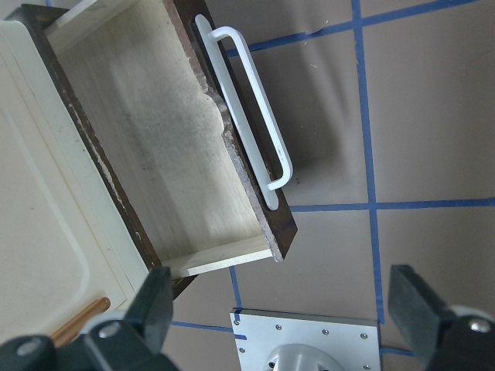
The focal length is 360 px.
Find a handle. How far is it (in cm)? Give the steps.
Position in the image: (210, 36)
Edge pixels: (219, 28), (280, 187)
Span in the image = √((280 − 219)² + (187 − 28)²) = 170 px
Actual span ≈ 16.1 cm
Distance from the camera = focal length × actual span / span in the image = 360 × 16.1 / 170 = 34.1 cm
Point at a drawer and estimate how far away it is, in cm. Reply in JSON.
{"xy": [128, 62], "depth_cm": 41.6}
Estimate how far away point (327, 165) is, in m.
0.50
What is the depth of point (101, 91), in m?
0.44
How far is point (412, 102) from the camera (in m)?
0.44
